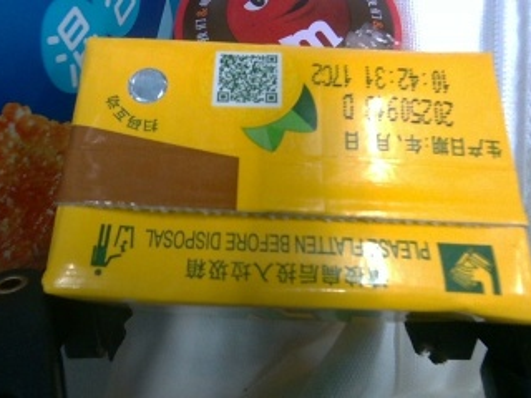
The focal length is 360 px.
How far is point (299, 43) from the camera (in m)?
0.096
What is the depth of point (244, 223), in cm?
6.4
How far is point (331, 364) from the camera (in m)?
0.135
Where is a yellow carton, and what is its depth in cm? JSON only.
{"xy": [291, 178], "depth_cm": 6.6}
